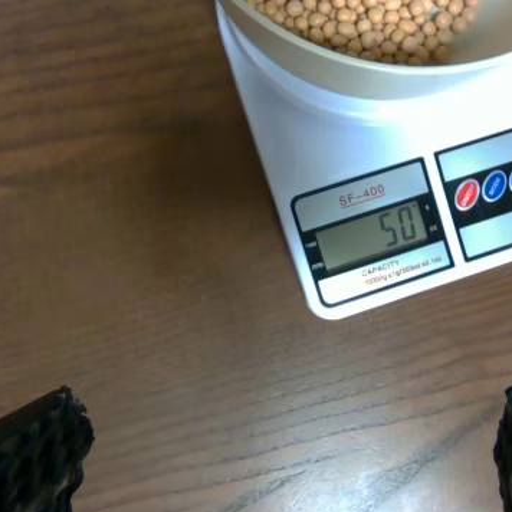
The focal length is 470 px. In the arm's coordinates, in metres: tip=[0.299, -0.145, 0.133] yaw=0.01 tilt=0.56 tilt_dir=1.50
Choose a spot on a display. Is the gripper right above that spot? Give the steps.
Display: at (387, 230)
Going straight down, the gripper lands at: (280, 356)
Gap right in the picture ≈ 0.050 m
Gap up in the picture ≈ 0.061 m
Picture right, in the arm's axes = (cos(yaw), sin(yaw)) = (cos(0.01), sin(0.01)) = (1.000, 0.010)
Picture up, in the arm's axes = (-sin(yaw), cos(yaw)) = (-0.010, 1.000)
Move = gap right × picture right + gap up × picture up = 0.050 × (1.000, 0.010) + 0.061 × (-0.010, 1.000) = (0.049, 0.061) m
Target = tip + move = (0.299, -0.145) + (0.049, 0.061) = (0.348, -0.084) m
Length of the move = √(0.049² + 0.061²) = 0.078 m
Lined up (within 0.02 m)? 0.078 ≥ 0.02, so no
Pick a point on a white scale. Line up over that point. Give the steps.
White scale: at (432, 187)
Going straight down, the gripper lands at: (280, 356)
Gap right in the picture ≈ 0.071 m
Gap up in the picture ≈ 0.081 m
Picture right, in the arm's axes = (cos(yaw), sin(yaw)) = (cos(0.01), sin(0.01)) = (1.000, 0.010)
Picture up, in the arm's axes = (-sin(yaw), cos(yaw)) = (-0.010, 1.000)
Move = gap right × picture right + gap up × picture up = 0.071 × (1.000, 0.010) + 0.081 × (-0.010, 1.000) = (0.070, 0.082) m
Target = tip + move = (0.299, -0.145) + (0.070, 0.082) = (0.369, -0.063) m
Length of the move = √(0.070² + 0.082²) = 0.108 m
Lined up to begin with (within 0.02 m)? 0.108 ≥ 0.02, so no
